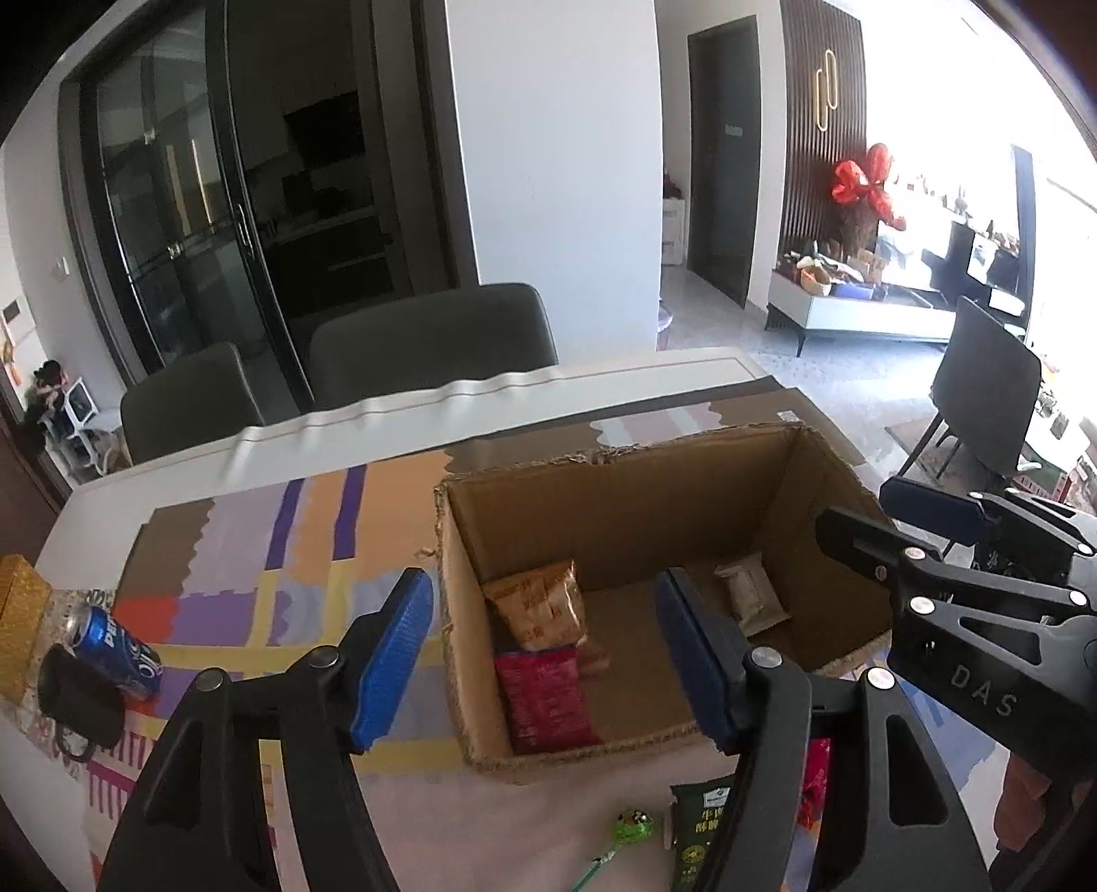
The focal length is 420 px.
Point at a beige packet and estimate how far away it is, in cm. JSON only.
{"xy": [751, 594], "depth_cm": 27.1}
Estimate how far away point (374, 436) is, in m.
0.508
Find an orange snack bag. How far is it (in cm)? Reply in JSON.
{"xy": [539, 604], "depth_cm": 26.1}
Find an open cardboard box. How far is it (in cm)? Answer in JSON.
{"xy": [789, 474], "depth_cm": 25.6}
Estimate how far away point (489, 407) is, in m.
0.532
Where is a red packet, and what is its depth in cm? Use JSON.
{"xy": [546, 700], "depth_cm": 23.8}
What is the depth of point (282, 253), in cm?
243.5
